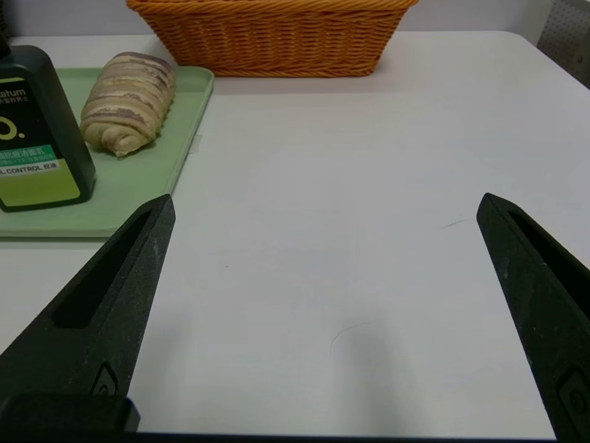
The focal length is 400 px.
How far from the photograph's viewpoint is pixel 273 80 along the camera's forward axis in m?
0.45

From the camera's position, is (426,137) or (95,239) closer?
(95,239)

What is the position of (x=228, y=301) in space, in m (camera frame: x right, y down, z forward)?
(-0.038, 0.046, 0.226)

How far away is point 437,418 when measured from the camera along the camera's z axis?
17.7cm

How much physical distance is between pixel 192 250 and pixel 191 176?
8.2cm

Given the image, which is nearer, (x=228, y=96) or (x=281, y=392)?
(x=281, y=392)

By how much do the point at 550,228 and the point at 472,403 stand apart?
0.481 feet

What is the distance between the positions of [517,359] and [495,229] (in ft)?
0.41

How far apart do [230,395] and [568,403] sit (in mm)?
146

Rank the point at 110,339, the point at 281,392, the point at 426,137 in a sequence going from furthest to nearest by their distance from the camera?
the point at 426,137 → the point at 281,392 → the point at 110,339

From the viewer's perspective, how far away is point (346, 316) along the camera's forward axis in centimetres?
21.8

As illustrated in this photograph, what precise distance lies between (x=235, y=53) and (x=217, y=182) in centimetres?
19.3

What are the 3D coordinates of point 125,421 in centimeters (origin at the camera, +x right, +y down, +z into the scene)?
(-2.4, 2.8, 5.5)

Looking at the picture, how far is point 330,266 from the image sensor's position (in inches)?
9.65

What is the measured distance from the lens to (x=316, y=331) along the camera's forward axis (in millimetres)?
211

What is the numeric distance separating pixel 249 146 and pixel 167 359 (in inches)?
7.95

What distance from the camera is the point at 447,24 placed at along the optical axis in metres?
0.57

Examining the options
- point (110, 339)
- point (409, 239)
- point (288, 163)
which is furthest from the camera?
point (288, 163)

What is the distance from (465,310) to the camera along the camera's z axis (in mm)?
220

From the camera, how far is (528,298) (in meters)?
0.09

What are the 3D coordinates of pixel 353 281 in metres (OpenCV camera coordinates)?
(0.034, 0.035, 0.236)

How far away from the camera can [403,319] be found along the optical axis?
0.22 m

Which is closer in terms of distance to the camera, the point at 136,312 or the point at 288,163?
the point at 136,312
